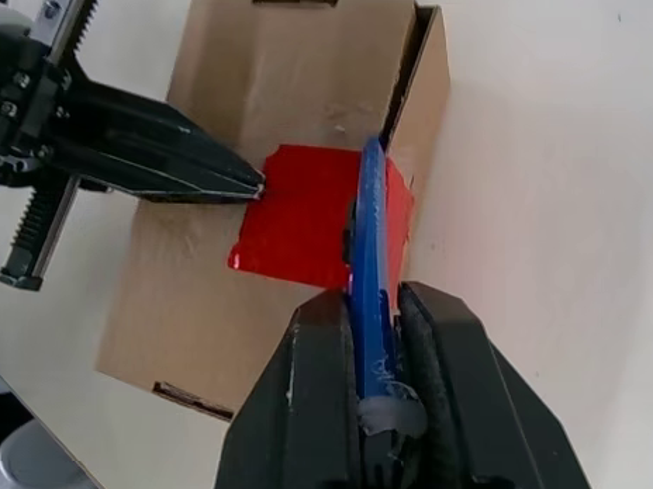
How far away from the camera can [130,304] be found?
0.190m

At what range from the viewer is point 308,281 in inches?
6.45

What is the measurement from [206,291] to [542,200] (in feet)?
0.416

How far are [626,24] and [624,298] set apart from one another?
103 mm

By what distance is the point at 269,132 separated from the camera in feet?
0.590

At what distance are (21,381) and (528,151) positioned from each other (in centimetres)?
27.1

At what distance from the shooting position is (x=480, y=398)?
64 millimetres

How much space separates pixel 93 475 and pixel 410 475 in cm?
24.6

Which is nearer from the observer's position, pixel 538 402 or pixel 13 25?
pixel 538 402

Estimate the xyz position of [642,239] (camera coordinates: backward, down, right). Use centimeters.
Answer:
(-19.2, -0.2, 11.1)

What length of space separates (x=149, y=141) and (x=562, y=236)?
147 millimetres

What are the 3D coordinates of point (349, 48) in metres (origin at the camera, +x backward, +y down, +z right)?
(-0.173, -0.060, 0.007)

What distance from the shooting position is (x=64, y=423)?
0.908 feet

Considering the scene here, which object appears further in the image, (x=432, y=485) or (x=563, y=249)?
(x=563, y=249)

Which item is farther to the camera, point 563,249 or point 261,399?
point 563,249

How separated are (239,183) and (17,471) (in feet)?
1.170

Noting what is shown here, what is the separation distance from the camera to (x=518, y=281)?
0.677 ft

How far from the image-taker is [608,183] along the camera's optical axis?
7.84 inches

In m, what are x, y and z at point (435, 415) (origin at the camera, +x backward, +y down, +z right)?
(-0.067, 0.021, 0.013)

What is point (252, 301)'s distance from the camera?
17.2 cm

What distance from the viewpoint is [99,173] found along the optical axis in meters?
0.174
